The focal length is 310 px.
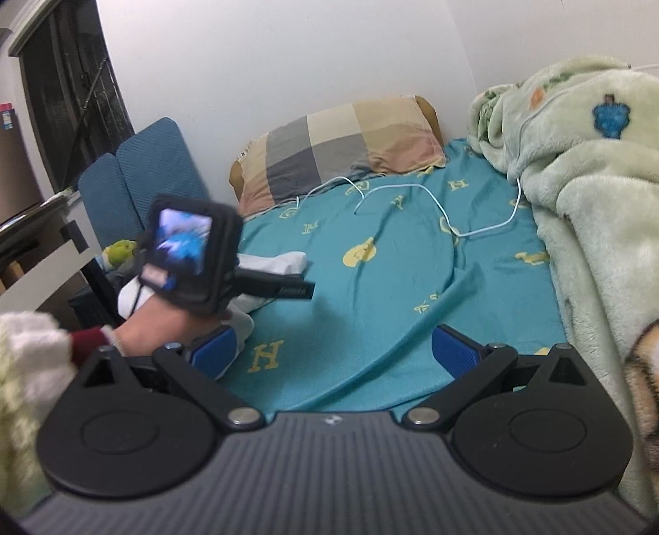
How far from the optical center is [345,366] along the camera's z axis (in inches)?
11.38

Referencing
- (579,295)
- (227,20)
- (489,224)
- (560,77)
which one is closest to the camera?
(579,295)

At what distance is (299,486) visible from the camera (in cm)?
3.8

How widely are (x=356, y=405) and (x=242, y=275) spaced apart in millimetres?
155

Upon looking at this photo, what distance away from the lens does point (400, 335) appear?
0.300 meters

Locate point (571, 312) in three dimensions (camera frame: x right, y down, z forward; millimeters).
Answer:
(196, 48, 193)

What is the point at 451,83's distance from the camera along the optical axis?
1060mm

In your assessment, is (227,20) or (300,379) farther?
(227,20)

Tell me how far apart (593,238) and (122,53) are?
5.828 feet

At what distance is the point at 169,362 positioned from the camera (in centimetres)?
7.5

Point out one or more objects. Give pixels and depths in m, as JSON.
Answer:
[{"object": "garment", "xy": [284, 261], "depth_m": 0.479}]

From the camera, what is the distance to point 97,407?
1.82 inches

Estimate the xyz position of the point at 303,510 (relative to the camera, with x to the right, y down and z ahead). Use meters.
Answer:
(-0.005, 0.037, 0.033)

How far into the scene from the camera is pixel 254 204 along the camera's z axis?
3.188 feet

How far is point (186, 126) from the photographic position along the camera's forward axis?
46.09 inches

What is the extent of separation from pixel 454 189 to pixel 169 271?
57.1cm

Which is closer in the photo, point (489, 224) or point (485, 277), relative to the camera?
point (485, 277)

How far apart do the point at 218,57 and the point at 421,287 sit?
126.1 cm
